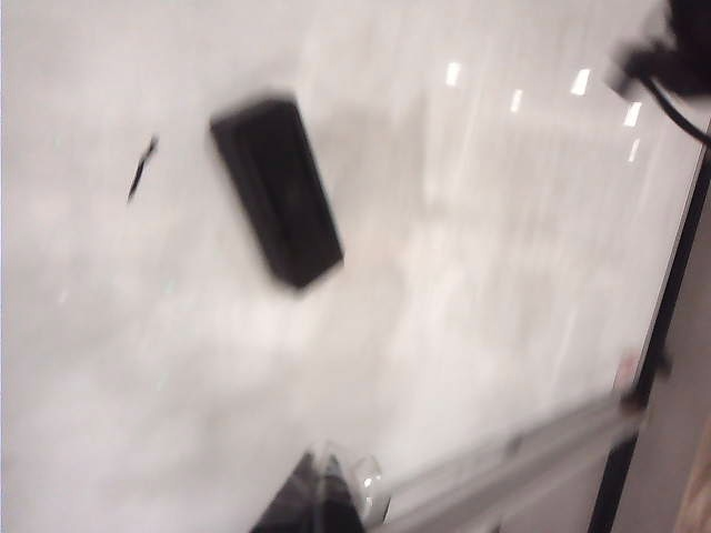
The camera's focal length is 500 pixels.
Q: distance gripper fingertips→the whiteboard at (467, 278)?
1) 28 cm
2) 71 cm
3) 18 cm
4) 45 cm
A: 4
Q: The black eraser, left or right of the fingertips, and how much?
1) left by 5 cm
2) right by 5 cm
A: 1
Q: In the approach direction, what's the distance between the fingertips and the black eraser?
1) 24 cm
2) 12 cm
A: 1
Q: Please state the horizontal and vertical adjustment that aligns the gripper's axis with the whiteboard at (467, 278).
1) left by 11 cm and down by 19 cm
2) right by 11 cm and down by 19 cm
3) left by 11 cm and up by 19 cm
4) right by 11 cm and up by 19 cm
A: 2
